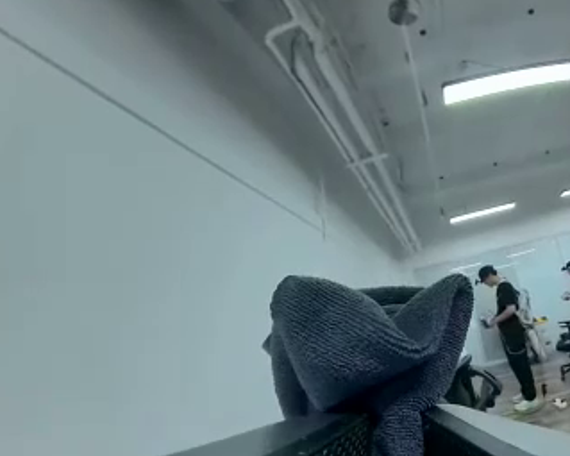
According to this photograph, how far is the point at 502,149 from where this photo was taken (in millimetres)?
3376

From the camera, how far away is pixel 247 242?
4.882ft

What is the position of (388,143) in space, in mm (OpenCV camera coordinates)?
(1385, -1237, 3624)

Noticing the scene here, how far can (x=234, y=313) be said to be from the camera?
1227 mm

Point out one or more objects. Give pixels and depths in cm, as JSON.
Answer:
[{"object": "cloth", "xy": [368, 385], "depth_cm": 8.2}]

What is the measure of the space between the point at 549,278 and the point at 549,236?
2.538ft

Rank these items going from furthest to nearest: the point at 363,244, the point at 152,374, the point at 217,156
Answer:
the point at 363,244
the point at 217,156
the point at 152,374

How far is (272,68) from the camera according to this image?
2.292 m

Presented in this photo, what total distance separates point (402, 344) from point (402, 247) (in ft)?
16.860

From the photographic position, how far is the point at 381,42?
7.206ft

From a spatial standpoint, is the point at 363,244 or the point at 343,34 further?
the point at 363,244

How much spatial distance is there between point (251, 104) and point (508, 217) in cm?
454.7

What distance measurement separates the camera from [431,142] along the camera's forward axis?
3.449m

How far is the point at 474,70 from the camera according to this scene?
2240 millimetres

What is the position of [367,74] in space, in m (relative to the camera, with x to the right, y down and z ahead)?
(0.705, -1.555, 2.497)

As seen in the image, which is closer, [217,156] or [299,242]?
[217,156]

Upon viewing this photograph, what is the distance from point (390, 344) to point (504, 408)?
3.451 meters

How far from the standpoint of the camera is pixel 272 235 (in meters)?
1.707
